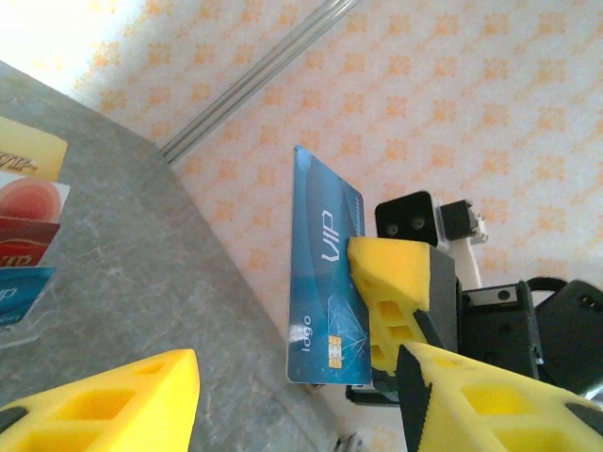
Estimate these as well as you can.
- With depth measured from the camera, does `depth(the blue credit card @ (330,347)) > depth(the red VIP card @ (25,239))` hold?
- no
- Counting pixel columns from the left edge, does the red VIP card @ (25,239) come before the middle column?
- yes
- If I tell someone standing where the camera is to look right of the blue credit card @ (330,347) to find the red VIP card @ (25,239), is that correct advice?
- no
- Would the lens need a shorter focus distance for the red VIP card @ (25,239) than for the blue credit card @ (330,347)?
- no
